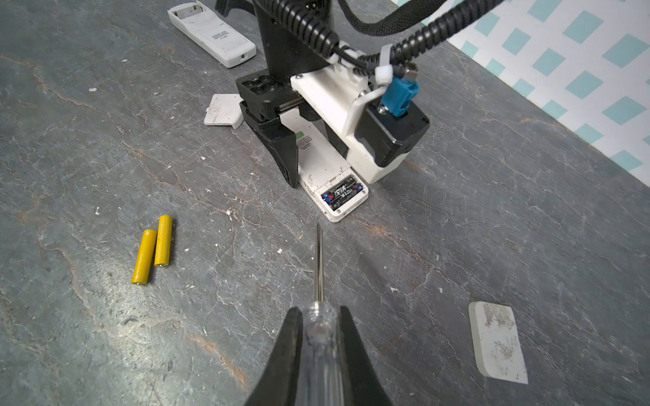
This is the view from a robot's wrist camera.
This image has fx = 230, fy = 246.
closer: the surface at column 512, row 197 or the surface at column 529, row 326 - The surface at column 529, row 326.
range offset the surface at column 116, row 95 behind the surface at column 60, row 310 - 10.5 cm.
spatial distance the surface at column 66, row 222 to the surface at column 512, row 197 - 47.8 cm.
